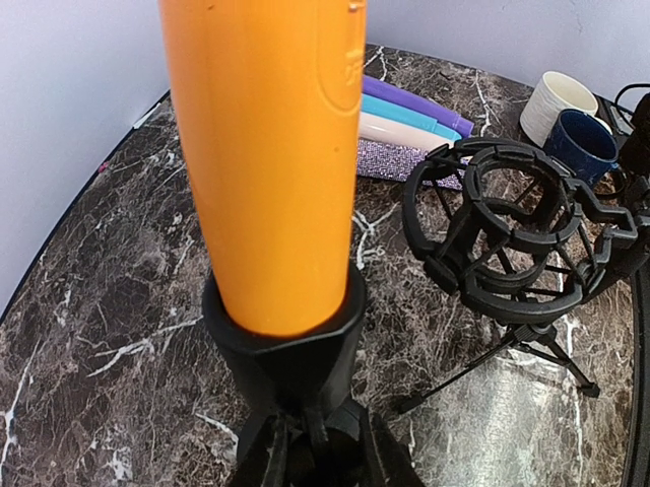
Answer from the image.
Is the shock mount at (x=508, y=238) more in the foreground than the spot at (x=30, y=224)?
Yes
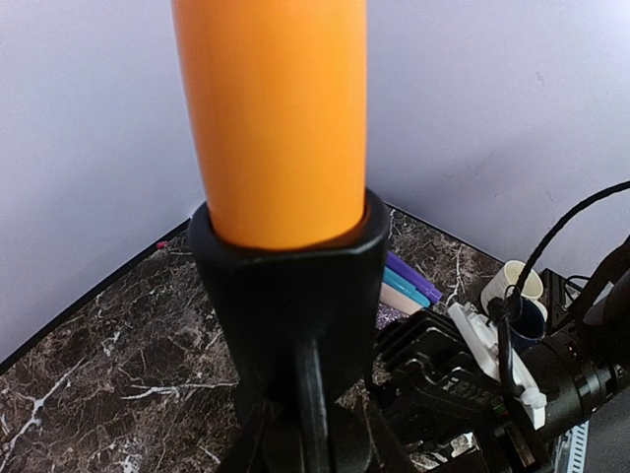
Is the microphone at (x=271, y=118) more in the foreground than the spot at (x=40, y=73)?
Yes
